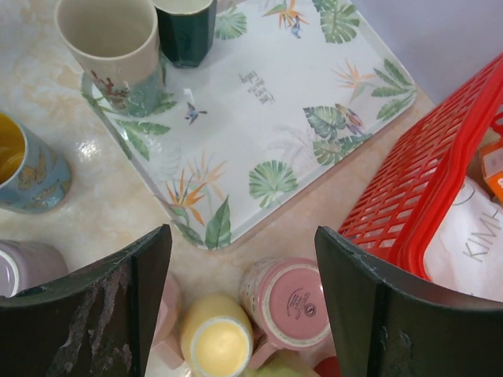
1. In a horizontally flipped copy of this image, which side of the pink mug at column 280, row 288 would the dark green mug at column 185, row 21 be on, left or right?
Right
2. Measuring horizontal pixel position from the image's left edge, is the pink mug at column 280, row 288 farther from that edge than the dark green mug at column 185, row 21?
Yes
